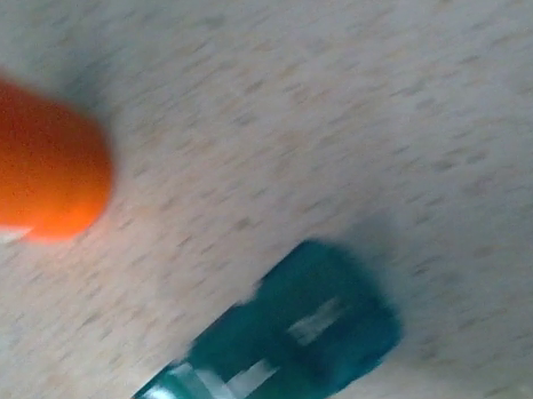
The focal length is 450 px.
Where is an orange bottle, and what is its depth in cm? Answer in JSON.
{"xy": [25, 160], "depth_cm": 13.1}
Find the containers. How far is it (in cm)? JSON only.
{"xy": [271, 367], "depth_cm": 12.9}
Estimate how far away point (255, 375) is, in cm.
12.9
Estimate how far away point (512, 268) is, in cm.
13.7
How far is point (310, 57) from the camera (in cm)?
15.3
